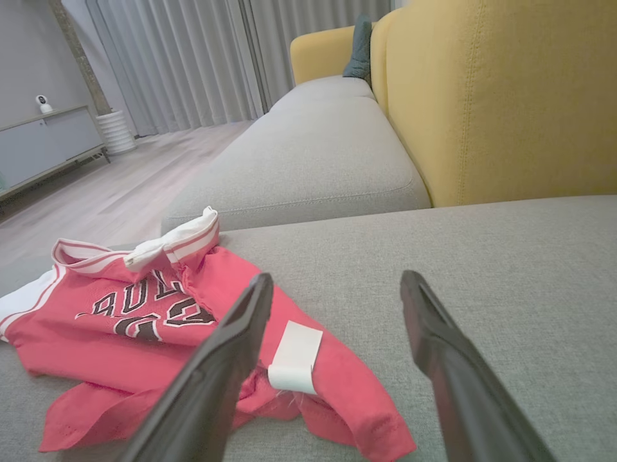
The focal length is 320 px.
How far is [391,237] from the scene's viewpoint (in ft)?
1.16

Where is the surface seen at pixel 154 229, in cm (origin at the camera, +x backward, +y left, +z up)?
(-147.6, 69.0, 0.4)

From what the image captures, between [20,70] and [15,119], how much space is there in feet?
1.35

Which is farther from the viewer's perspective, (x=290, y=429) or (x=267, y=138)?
(x=267, y=138)

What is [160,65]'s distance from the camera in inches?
142.15

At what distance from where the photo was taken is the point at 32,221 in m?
1.93

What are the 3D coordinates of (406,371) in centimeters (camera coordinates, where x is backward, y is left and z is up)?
(-19.9, -6.5, -9.4)

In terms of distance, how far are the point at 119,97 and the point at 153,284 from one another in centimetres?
421.8

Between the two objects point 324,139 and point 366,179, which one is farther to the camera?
point 324,139

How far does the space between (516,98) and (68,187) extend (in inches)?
115.11

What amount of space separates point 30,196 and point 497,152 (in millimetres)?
3064

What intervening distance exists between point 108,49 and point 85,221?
2.78 metres

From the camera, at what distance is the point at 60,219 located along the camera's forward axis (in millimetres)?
1874

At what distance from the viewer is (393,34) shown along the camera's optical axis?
1158mm

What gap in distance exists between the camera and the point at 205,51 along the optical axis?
3490 millimetres

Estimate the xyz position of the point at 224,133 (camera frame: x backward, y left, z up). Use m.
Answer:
(-3.263, 0.820, 0.952)

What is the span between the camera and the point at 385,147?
0.76 metres

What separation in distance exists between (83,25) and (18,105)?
4.188 feet

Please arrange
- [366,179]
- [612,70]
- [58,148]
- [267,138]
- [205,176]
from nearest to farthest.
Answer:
[612,70]
[366,179]
[205,176]
[267,138]
[58,148]

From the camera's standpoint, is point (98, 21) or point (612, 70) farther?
point (98, 21)

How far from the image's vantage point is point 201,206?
65.6 centimetres

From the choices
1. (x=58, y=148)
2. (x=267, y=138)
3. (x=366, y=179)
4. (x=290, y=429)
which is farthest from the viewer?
(x=58, y=148)

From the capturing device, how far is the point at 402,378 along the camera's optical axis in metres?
0.20
